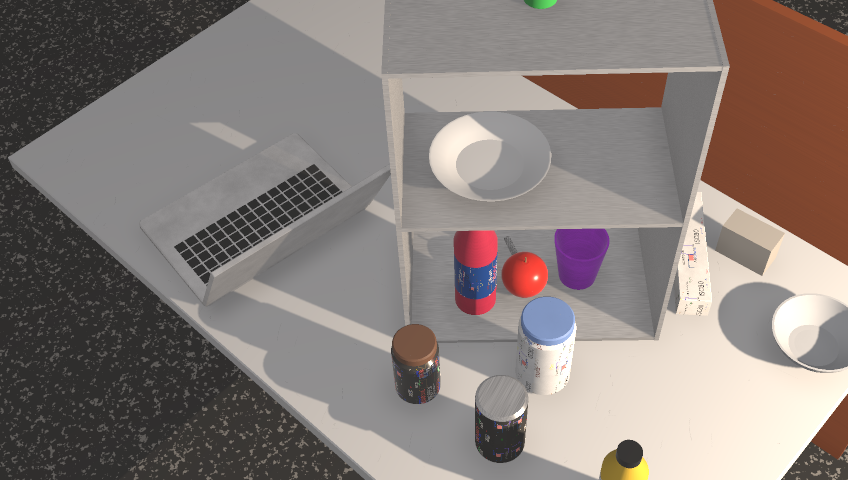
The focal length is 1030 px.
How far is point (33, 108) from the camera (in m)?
2.85
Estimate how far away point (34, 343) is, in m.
2.37
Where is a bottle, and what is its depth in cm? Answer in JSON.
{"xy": [475, 270], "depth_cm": 140.8}
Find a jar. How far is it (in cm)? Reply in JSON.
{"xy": [416, 364], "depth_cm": 133.1}
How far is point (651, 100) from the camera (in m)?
1.85
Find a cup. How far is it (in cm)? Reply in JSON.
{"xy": [581, 249], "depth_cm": 152.6}
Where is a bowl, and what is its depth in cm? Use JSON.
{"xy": [813, 332], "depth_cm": 145.6}
